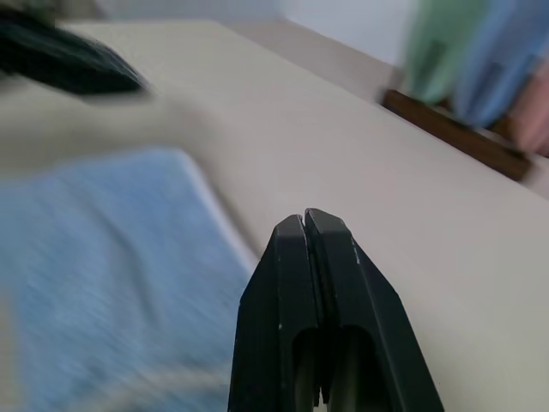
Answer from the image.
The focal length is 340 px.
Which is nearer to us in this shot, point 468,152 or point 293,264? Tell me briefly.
Point 293,264.
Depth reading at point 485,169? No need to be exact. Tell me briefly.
Maybe 39 cm.
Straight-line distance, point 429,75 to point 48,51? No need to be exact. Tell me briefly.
~42 cm
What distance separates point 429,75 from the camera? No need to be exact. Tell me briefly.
Roughly 43 cm from the viewpoint.
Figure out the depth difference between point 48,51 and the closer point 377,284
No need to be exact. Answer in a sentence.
That's about 10 cm.
